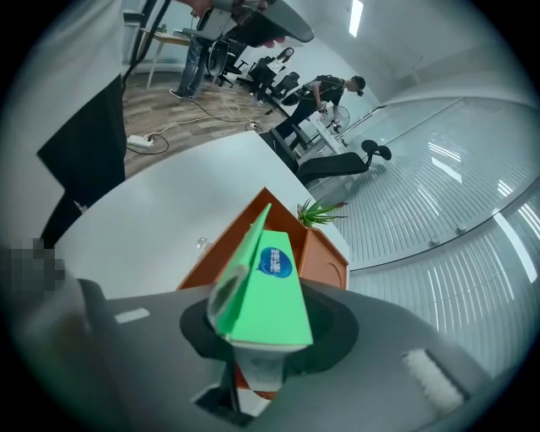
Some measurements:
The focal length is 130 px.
Find the depth of pixel (180, 191). Reply in plain English.

It's about 16.9 cm away.

I need to know which of pixel (235, 115) and the orange box is farther from the camera. Reply in plain English.

My answer is pixel (235, 115).

Compared with pixel (187, 131), is pixel (353, 179) farther from the camera? Write 1 for yes and 0 for no.

0

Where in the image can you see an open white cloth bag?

There isn't an open white cloth bag in this view.

